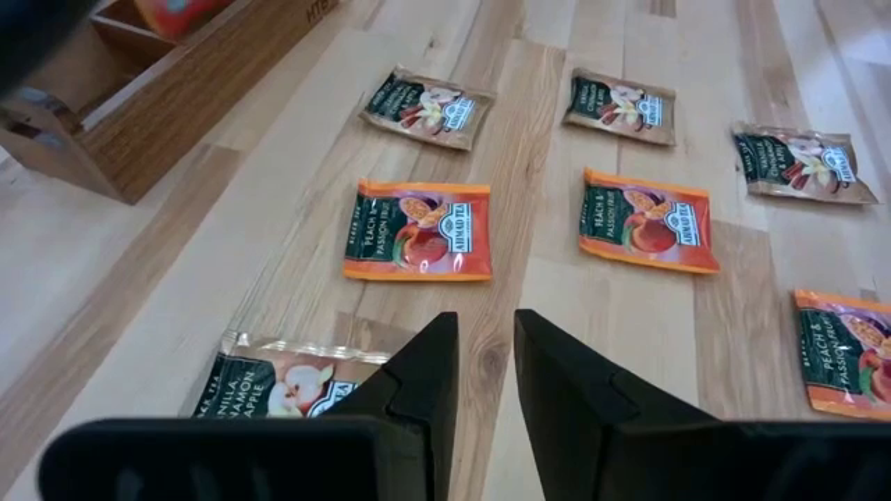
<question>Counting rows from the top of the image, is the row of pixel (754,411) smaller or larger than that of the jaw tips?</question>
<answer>Larger.</answer>
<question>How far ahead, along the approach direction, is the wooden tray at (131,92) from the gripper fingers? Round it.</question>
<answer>Approximately 14 centimeters.</answer>
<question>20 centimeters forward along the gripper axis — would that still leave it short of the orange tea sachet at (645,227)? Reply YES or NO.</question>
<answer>NO.</answer>
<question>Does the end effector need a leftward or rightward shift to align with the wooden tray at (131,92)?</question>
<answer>Left.</answer>
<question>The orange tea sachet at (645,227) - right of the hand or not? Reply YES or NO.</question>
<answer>YES.</answer>
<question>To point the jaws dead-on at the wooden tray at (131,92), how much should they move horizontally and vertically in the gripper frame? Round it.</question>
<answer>Left 17 centimeters and up 6 centimeters.</answer>
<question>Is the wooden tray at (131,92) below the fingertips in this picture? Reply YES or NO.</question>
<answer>NO.</answer>
